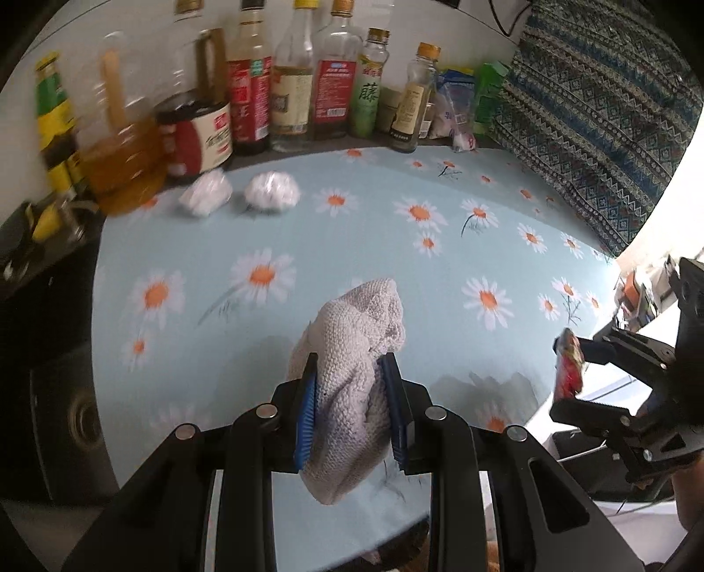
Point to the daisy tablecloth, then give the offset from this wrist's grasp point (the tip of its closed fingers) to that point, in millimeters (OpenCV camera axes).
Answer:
(396, 264), offset (43, -64, 134)

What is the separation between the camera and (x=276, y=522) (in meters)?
0.13

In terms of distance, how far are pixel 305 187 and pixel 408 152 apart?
21.2cm

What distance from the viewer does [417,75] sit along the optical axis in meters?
0.30

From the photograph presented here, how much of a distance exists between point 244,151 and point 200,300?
0.25 metres

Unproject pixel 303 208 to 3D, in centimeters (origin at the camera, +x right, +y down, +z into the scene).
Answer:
(-5.5, -9.6, 28.9)

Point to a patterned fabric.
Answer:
[594, 110]

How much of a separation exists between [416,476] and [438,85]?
0.59m

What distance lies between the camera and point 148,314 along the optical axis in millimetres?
189

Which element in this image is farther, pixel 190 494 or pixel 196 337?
pixel 196 337

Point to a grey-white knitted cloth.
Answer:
[352,352]

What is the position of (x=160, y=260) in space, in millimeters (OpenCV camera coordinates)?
(-193, -34, 221)

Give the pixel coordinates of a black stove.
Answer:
[45,308]

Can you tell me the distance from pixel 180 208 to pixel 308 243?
170 mm

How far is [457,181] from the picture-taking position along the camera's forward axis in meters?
0.39

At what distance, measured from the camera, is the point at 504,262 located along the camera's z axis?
11.82 inches

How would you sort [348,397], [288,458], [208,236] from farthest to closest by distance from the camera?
1. [208,236]
2. [348,397]
3. [288,458]

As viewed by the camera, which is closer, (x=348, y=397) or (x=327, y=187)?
(x=348, y=397)

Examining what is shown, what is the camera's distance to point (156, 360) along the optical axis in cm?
17.1

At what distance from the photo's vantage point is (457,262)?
0.28 metres

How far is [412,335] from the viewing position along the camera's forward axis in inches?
8.81
